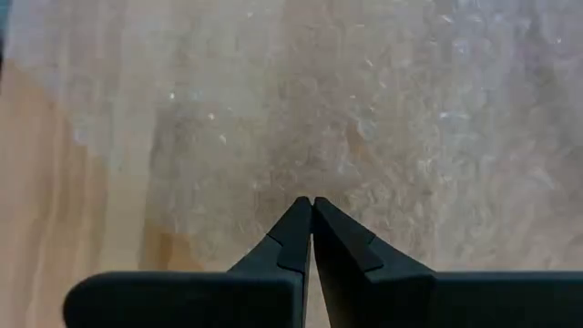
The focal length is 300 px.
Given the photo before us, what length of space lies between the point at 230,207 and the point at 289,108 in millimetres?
44

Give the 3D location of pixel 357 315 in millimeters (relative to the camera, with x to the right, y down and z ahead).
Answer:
(13, 31, 61)

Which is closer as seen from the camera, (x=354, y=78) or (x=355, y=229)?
(x=355, y=229)

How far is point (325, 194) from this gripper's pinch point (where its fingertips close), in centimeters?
0.9

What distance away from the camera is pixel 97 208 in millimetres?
112

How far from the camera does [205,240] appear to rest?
4.49 inches

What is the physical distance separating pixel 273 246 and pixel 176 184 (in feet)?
0.203

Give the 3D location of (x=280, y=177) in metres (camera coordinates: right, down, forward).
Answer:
(-0.005, 0.005, 0.114)

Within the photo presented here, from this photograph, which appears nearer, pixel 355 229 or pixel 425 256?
pixel 355 229

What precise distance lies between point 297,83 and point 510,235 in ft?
0.334

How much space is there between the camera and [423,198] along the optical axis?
0.114 m

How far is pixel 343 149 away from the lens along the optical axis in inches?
4.47

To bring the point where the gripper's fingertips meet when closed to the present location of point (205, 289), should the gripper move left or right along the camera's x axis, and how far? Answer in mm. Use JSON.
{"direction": "left", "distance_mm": 21}

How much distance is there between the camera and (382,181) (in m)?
0.114

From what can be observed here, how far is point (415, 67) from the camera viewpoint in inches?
4.46

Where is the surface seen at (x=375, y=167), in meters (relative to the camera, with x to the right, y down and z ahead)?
(0.032, 0.001, 0.114)

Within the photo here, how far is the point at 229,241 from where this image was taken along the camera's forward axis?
0.114 metres

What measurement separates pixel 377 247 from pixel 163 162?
0.278 ft

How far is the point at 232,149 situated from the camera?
113 millimetres

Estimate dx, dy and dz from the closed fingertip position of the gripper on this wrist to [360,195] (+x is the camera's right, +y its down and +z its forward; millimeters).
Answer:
(16, -7, 5)

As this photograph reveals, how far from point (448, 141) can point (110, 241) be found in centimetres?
13.6

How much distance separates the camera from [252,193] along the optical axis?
4.47 inches

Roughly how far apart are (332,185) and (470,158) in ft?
0.179
